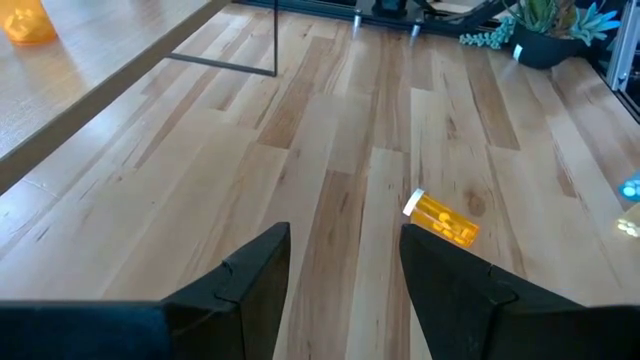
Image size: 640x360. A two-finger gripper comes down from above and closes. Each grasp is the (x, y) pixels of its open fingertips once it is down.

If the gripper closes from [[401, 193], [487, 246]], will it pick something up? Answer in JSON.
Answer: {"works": true}

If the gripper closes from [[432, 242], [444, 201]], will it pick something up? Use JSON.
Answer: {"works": true}

